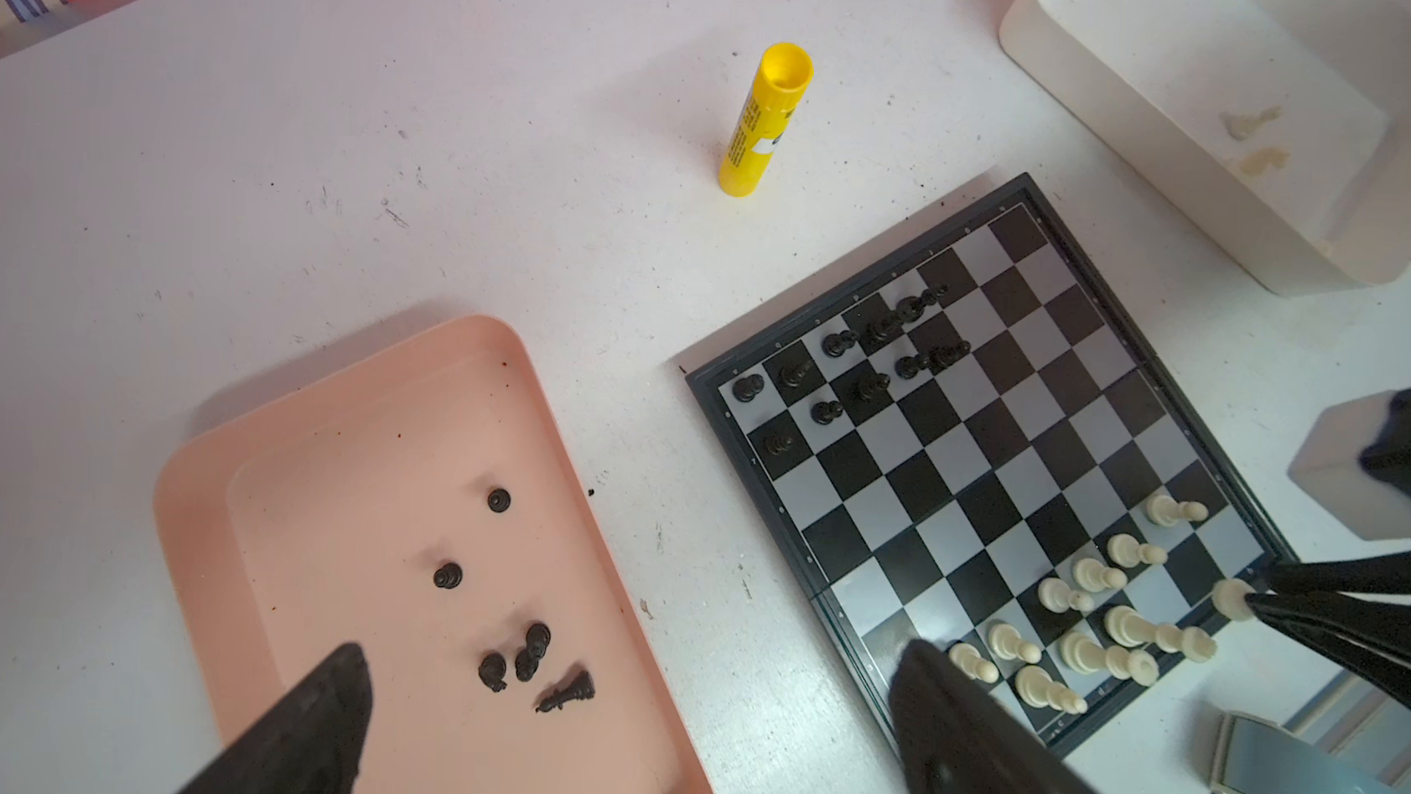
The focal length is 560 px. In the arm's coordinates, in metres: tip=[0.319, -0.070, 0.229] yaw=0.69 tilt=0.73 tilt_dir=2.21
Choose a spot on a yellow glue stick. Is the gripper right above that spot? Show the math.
Yellow glue stick: at (782, 78)
Where the gripper would land: (605, 573)
Error right in the picture ≈ 0.085 m
Error up in the picture ≈ 0.221 m
Picture right, in the arm's axes = (cos(yaw), sin(yaw)) = (cos(0.69), sin(0.69)) = (0.771, 0.637)
Picture up, in the arm's axes = (-sin(yaw), cos(yaw)) = (-0.637, 0.771)
Move = error right · picture right + error up · picture up = 0.085 · (0.771, 0.637) + 0.221 · (-0.637, 0.771) = (-0.075, 0.225) m
New position = tip + move = (0.319, -0.070) + (-0.075, 0.225) = (0.244, 0.155) m
Length of the move = √((-0.075)² + 0.225²) = 0.237 m
Lined up (within 0.02 m)? 0.237 ≥ 0.02, so no
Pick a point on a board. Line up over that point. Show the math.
Board: at (972, 480)
Where the gripper would land: (605, 573)
Error right in the picture ≈ 0.200 m
Error up in the picture ≈ 0.044 m
Picture right, in the arm's axes = (cos(yaw), sin(yaw)) = (cos(0.69), sin(0.69)) = (0.771, 0.637)
Picture up, in the arm's axes = (-sin(yaw), cos(yaw)) = (-0.637, 0.771)
Move = error right · picture right + error up · picture up = 0.200 · (0.771, 0.637) + 0.044 · (-0.637, 0.771) = (0.126, 0.161) m
New position = tip + move = (0.319, -0.070) + (0.126, 0.161) = (0.445, 0.091) m
Length of the move = √(0.126² + 0.161²) = 0.204 m
Lined up to begin with (within 0.02 m)? 0.204 ≥ 0.02, so no
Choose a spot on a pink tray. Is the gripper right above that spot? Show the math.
Pink tray: at (318, 504)
Where the gripper would land: (605, 573)
Error right in the picture ≈ -0.155 m
Error up in the picture ≈ 0.035 m
Picture right, in the arm's axes = (cos(yaw), sin(yaw)) = (cos(0.69), sin(0.69)) = (0.771, 0.637)
Picture up, in the arm's axes = (-sin(yaw), cos(yaw)) = (-0.637, 0.771)
Move = error right · picture right + error up · picture up = -0.155 · (0.771, 0.637) + 0.035 · (-0.637, 0.771) = (-0.142, -0.072) m
New position = tip + move = (0.319, -0.070) + (-0.142, -0.072) = (0.177, -0.142) m
Length of the move = √((-0.142)² + (-0.072)²) = 0.159 m
Lined up (within 0.02 m)? 0.159 ≥ 0.02, so no
